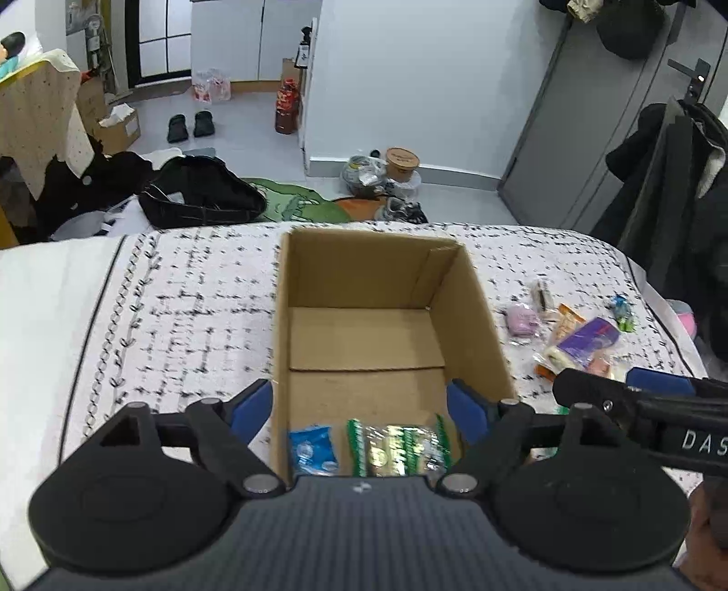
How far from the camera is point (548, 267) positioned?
42.8 cm

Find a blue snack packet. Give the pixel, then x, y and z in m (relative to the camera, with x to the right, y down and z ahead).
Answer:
(313, 450), at (-0.034, 0.104, 0.224)

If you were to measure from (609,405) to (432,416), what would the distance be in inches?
7.38

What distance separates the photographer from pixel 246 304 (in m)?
0.331

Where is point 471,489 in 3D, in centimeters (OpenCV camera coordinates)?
(2.2, 3.7, 5.7)

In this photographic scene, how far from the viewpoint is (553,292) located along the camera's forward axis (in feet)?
1.346

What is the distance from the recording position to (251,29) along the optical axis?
5.220 feet

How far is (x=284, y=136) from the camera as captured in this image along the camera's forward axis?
152.0 cm

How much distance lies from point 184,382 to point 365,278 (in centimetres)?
19.2

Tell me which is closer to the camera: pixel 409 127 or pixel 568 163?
pixel 568 163

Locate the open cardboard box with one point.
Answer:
(382,318)

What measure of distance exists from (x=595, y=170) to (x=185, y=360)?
4.342 feet

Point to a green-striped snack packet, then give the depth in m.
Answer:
[398, 450], 0.239 m

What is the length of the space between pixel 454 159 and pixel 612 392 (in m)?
1.497

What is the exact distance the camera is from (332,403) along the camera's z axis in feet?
0.926

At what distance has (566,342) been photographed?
303mm

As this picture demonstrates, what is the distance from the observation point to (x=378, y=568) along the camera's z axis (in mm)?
39

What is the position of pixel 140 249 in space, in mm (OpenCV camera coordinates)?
(-272, -67, 349)

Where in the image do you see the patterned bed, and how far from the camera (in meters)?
(191, 296), 0.327 meters

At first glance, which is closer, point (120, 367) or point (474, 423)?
point (474, 423)

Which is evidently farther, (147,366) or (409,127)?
(409,127)
